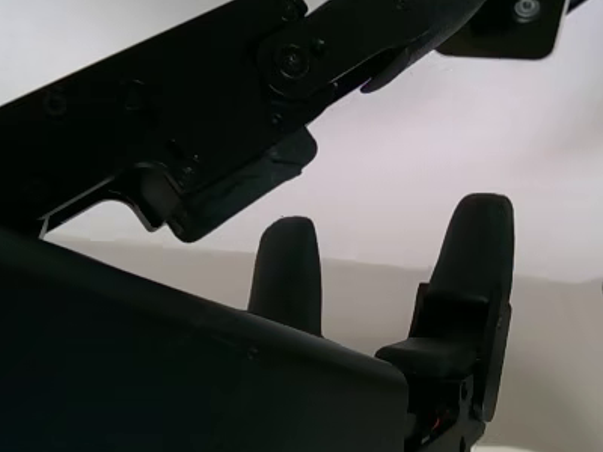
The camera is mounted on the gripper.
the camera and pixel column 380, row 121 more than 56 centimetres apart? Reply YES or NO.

NO.

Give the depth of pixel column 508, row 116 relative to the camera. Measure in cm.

Around 36.3 centimetres.

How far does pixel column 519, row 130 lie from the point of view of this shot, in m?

Around 0.383 metres.

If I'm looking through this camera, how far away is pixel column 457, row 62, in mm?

Around 306 millimetres.

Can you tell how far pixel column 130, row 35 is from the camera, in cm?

Around 29.2 centimetres.

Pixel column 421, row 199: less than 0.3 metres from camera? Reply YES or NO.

NO.

